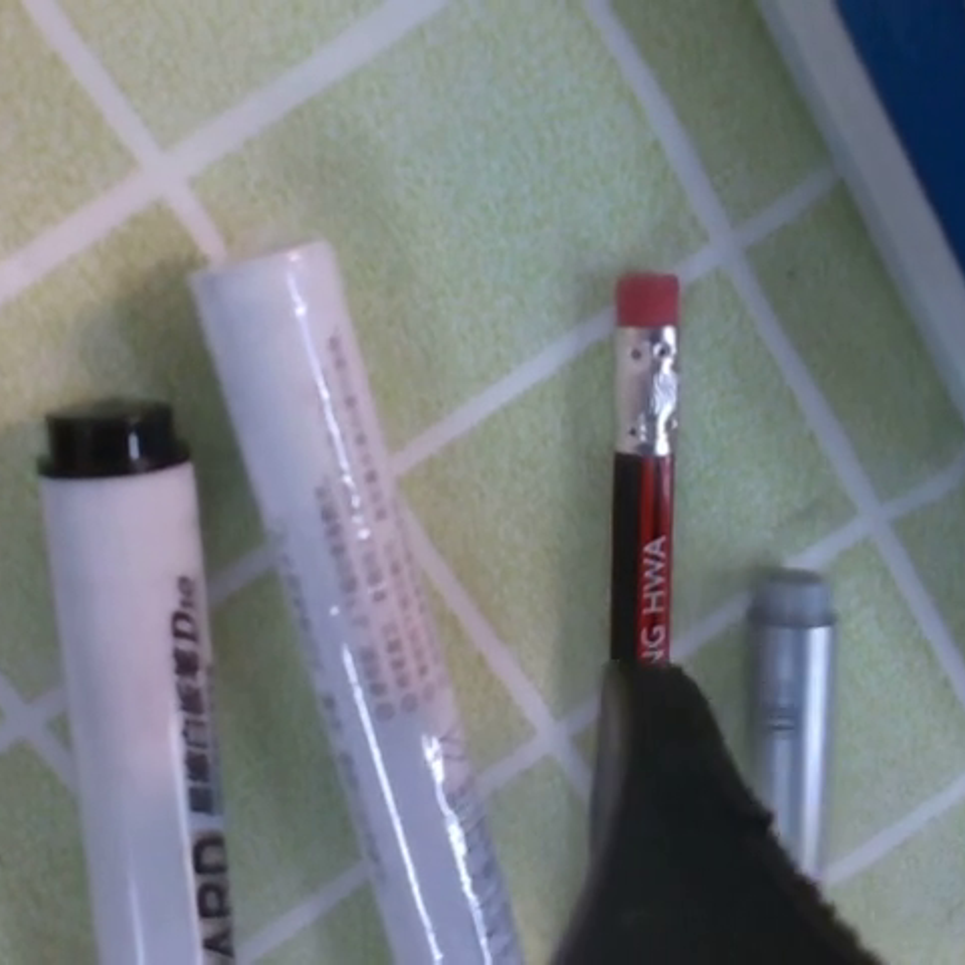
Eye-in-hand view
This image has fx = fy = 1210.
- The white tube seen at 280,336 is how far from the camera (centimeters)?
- 11.8 cm
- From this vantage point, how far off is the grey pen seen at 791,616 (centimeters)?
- 14.6 cm
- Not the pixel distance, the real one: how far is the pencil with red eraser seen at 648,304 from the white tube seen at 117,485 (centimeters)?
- 5.9 cm
